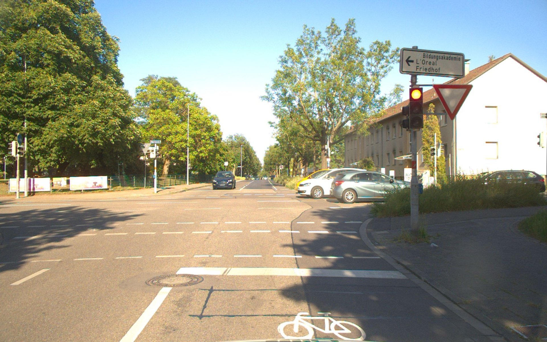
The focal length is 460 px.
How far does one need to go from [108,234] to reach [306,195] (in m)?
17.3

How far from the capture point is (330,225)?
40.8 ft

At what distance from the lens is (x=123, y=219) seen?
1444cm

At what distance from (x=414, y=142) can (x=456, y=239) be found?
36918mm

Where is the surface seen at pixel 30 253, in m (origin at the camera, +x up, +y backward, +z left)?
(-1.58, -8.89, 4.79)

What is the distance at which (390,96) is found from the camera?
37.6 metres

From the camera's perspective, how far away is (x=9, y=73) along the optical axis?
28576 mm

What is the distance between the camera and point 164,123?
173 feet

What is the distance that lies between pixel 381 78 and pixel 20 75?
25.9 metres

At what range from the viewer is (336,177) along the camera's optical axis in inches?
834

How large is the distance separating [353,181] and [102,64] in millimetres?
22137

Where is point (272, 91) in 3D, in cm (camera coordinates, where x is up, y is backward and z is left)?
(613, -3883, 44)

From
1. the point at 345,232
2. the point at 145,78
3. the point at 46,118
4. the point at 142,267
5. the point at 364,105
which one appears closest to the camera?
the point at 142,267

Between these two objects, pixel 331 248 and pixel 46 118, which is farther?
pixel 46 118

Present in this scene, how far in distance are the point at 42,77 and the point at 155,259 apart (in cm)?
2544

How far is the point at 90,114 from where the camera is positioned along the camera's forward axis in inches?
1130

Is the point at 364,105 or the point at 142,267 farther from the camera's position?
the point at 364,105

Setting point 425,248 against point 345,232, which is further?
point 345,232

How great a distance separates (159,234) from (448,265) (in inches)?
264

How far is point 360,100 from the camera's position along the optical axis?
35.3 metres

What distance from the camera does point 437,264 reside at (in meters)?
7.32

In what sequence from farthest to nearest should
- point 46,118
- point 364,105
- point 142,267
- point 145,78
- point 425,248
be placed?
point 145,78 → point 364,105 → point 46,118 → point 425,248 → point 142,267

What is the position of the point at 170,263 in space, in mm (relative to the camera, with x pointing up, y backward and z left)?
(-1458, -7393, 1734)
